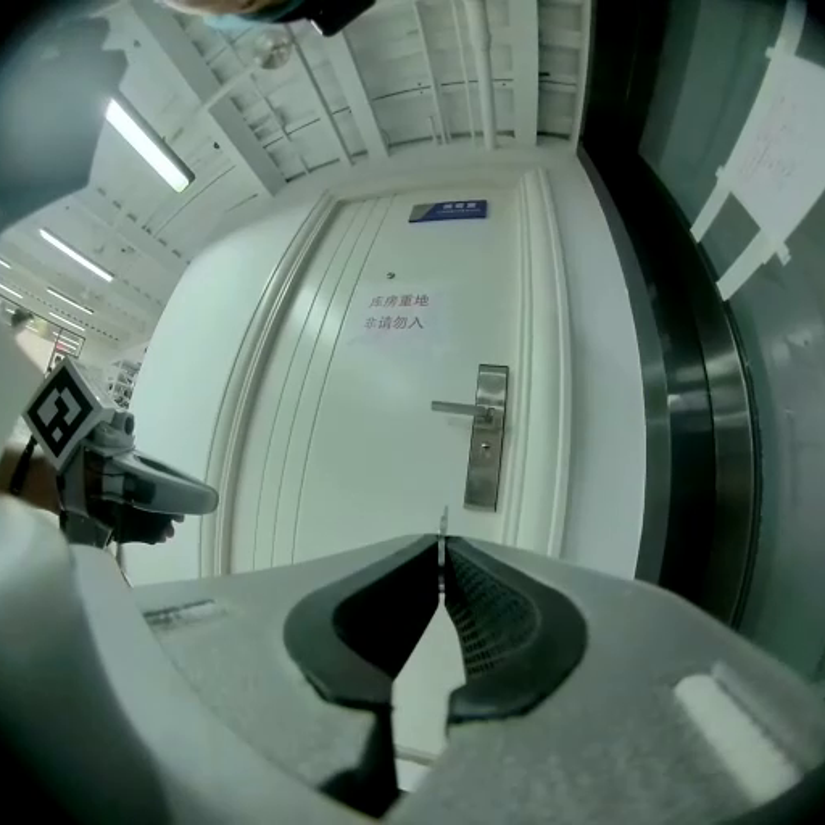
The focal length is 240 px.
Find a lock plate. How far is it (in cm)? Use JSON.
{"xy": [489, 434], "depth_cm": 52.7}
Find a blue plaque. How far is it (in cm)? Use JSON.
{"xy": [450, 210], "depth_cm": 75.7}
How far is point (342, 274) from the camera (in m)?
0.761
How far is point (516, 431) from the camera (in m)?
0.502
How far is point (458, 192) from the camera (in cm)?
78.6
